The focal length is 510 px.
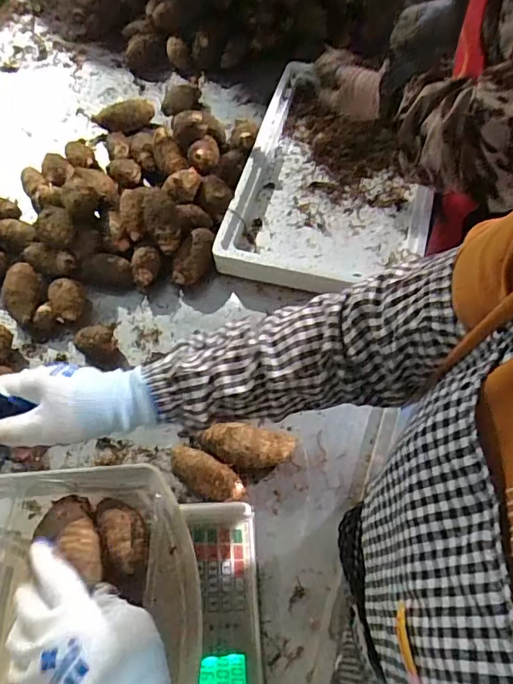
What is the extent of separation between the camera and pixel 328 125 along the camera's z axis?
0.905 m

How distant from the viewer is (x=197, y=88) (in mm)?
1005

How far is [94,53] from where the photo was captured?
1.147m

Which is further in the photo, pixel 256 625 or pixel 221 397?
pixel 256 625

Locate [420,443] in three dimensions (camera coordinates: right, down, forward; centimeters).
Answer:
(9.8, 6.0, 30.7)

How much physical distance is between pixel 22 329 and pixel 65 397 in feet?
1.323

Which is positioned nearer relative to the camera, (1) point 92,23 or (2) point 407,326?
(2) point 407,326

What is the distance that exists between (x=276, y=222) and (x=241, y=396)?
461 mm

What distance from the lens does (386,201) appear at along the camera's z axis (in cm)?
81.8

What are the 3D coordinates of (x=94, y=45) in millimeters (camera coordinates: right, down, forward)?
(-372, -681, 1179)

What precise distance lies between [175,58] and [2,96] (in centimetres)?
36.7

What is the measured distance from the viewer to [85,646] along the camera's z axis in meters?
0.342

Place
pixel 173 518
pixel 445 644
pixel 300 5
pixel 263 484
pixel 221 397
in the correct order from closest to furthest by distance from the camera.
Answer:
pixel 445 644 < pixel 221 397 < pixel 173 518 < pixel 263 484 < pixel 300 5

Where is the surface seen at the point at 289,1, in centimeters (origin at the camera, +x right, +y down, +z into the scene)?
(6.2, -64.6, 97.7)

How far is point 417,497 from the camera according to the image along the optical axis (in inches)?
11.97

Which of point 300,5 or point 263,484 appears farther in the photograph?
point 300,5

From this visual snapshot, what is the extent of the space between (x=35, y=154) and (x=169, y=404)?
802 millimetres

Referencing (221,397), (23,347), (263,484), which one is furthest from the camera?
(23,347)

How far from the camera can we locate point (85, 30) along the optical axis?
123.1 cm

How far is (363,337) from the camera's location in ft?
1.349

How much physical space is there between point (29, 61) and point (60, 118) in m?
0.242

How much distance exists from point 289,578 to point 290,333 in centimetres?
30.4

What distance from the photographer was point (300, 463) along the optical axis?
0.640m
